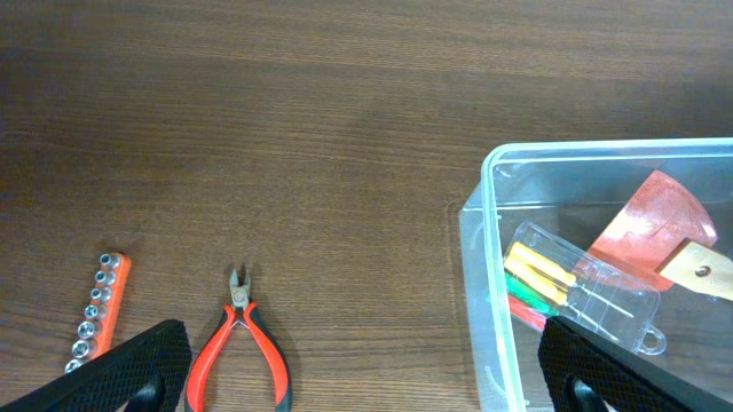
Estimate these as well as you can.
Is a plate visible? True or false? false
Give a pixel on the orange socket rail, and its distance along the optical axis in inches. (x=102, y=315), 10.8in
